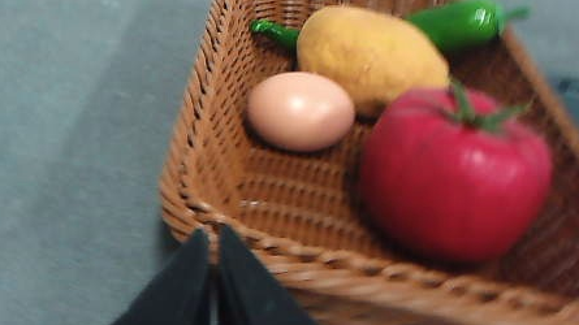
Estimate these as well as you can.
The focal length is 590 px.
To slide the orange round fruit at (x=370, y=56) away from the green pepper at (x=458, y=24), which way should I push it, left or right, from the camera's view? Left.
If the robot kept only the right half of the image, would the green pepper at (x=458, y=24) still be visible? Yes.
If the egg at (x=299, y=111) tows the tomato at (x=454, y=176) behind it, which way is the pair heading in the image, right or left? Left.
